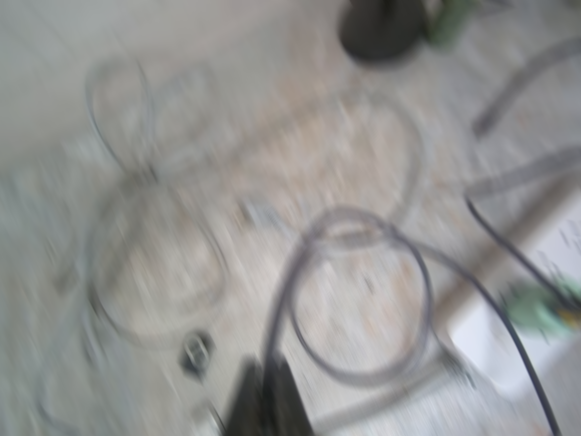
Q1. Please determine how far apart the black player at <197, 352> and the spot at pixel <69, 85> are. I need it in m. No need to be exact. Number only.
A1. 0.42

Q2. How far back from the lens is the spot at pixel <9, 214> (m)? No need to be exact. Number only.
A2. 0.32

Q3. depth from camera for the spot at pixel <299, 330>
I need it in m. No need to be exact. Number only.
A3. 0.27

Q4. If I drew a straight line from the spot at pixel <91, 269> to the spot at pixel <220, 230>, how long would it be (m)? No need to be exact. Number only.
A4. 0.17

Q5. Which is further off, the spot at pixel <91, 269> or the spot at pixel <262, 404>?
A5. spot at pixel <91, 269>

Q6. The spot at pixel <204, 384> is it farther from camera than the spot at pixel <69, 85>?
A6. No.

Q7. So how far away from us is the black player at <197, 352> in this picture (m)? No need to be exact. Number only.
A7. 0.26

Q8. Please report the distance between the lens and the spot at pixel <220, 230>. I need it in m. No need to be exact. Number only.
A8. 0.30

